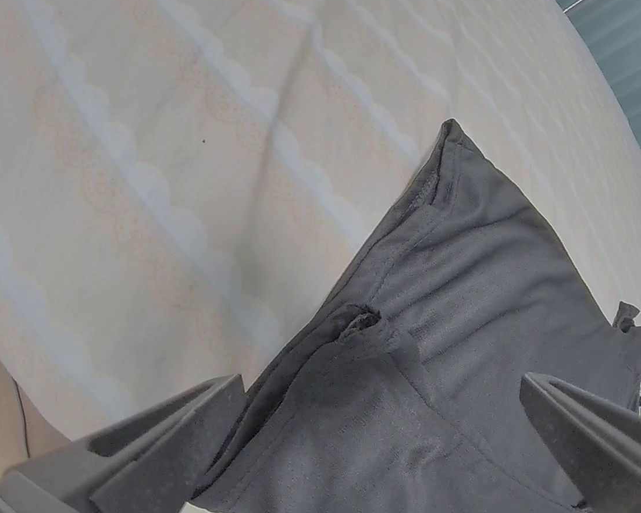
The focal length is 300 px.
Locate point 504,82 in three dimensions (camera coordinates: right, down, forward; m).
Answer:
(0.220, -0.214, 0.293)

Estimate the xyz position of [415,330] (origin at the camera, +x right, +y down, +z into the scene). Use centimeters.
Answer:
(5.6, 4.6, 17.6)

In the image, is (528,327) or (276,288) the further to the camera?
(528,327)

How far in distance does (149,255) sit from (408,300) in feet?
0.463

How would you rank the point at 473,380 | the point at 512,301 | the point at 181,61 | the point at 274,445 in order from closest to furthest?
the point at 274,445 < the point at 181,61 < the point at 473,380 < the point at 512,301

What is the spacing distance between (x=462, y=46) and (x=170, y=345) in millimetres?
382

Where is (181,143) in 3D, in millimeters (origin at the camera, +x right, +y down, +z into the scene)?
(-74, -56, 147)

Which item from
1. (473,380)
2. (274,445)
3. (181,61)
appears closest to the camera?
(274,445)

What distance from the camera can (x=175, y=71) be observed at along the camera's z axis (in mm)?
150

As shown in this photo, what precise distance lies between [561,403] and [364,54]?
0.253 metres

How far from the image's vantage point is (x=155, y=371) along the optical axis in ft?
0.420

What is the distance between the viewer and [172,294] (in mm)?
136

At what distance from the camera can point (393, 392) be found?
15.8cm

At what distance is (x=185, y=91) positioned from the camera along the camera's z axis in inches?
5.97

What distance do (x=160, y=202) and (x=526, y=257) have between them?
0.902 feet

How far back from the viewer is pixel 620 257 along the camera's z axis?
14.72 inches

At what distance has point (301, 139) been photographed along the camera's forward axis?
175 millimetres

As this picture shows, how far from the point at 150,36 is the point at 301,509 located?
27.0cm

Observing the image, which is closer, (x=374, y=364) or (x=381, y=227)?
(x=374, y=364)

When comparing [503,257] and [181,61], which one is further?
[503,257]

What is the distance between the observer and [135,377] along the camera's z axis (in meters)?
0.124

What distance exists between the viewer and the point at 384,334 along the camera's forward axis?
0.163 m

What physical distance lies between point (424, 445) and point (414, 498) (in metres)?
0.034
